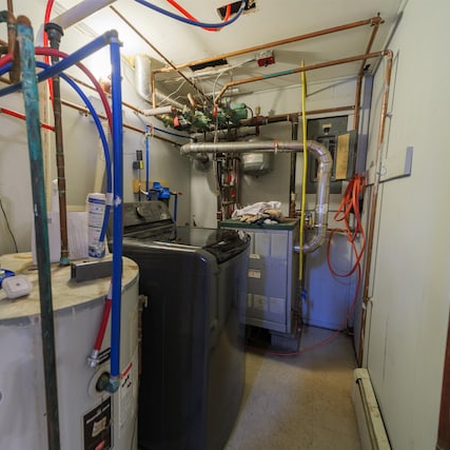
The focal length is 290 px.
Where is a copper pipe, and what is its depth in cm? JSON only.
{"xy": [373, 201], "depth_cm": 183.1}
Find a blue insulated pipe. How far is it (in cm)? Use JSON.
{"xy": [118, 208], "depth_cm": 84.6}
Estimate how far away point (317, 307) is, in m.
2.612
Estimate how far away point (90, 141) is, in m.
1.813
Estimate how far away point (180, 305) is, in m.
1.222
